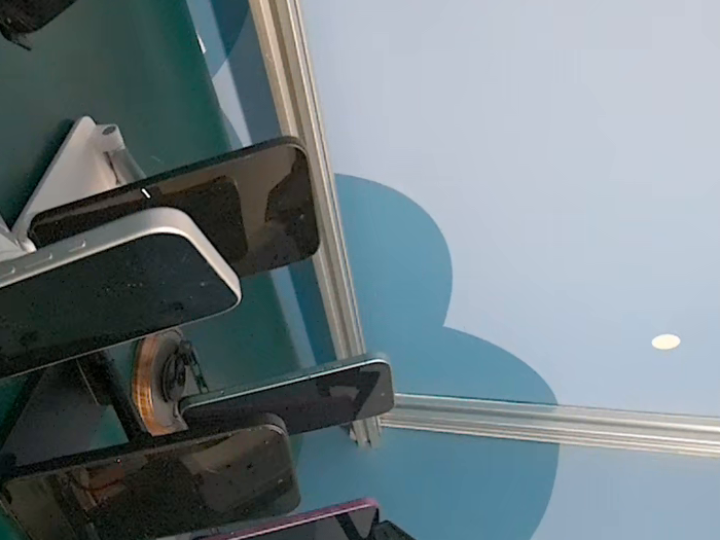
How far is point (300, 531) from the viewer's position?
52.0cm

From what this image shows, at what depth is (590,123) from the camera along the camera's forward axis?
0.69 meters

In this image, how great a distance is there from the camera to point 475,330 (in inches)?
36.45

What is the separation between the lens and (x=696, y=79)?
2.137 ft

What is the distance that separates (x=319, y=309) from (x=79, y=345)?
2.090 feet

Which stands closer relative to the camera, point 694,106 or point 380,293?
point 694,106

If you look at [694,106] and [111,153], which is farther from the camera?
[694,106]

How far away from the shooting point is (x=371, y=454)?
3.402 feet

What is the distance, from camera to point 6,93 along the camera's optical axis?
13.31 inches

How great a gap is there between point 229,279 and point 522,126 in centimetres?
49.3

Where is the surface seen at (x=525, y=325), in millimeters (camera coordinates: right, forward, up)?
(178, 912, -69)

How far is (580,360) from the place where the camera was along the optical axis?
0.95 m

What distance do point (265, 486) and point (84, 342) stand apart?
0.418 ft

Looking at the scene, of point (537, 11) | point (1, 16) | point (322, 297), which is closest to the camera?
point (1, 16)

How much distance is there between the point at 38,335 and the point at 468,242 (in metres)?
0.61

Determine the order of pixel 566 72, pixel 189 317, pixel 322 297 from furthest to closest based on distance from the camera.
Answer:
pixel 322 297 → pixel 566 72 → pixel 189 317

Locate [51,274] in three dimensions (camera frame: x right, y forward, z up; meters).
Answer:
(-0.098, 0.206, -0.001)

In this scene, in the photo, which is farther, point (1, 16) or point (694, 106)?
point (694, 106)

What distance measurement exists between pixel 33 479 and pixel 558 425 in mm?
839

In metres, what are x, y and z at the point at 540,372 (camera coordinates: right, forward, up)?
(0.212, 0.983, -0.130)

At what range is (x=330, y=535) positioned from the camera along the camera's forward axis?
524mm

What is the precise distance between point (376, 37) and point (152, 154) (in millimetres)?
220

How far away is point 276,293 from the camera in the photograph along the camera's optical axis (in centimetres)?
82.1
